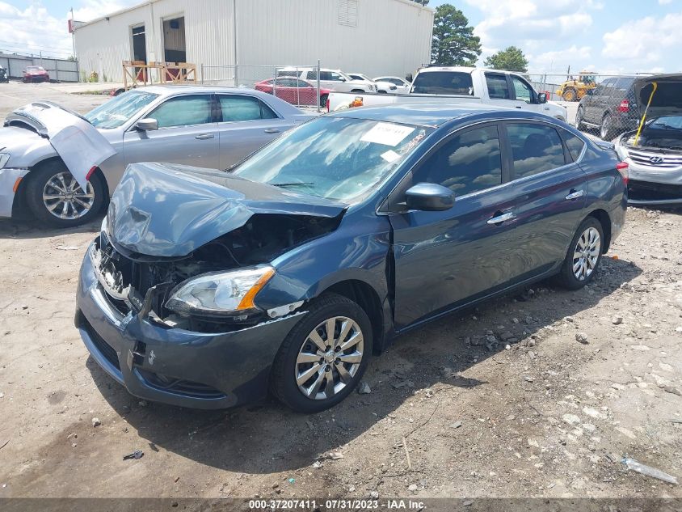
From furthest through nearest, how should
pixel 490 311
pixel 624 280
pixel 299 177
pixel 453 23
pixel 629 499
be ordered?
pixel 453 23, pixel 624 280, pixel 490 311, pixel 299 177, pixel 629 499

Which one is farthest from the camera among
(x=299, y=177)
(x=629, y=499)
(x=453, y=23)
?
(x=453, y=23)

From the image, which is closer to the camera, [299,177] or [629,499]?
[629,499]

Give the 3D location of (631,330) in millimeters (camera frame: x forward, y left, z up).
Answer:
(4526, -2409, -616)

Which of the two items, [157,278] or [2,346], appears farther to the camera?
[2,346]

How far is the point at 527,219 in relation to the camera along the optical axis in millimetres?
4288

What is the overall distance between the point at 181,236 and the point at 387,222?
4.10ft

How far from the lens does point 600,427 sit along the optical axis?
10.6ft

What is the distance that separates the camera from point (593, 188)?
16.3ft

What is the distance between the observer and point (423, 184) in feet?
11.3

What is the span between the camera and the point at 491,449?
3005 millimetres

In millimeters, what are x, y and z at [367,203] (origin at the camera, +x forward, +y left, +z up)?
(3379, -163, 325)

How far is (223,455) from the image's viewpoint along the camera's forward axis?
2.90m

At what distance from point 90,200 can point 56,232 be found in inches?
22.2

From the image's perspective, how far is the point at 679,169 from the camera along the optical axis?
8.24 metres

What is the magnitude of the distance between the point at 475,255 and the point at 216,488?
7.59ft

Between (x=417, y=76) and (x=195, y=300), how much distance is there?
35.9 feet

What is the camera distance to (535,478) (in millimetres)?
2796

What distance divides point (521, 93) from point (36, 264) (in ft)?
36.0

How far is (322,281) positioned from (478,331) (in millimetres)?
1884

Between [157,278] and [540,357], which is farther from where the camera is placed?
[540,357]

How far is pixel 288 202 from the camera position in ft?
10.2

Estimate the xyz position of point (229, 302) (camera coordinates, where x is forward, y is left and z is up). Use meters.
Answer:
(2.78, 0.56, -0.24)
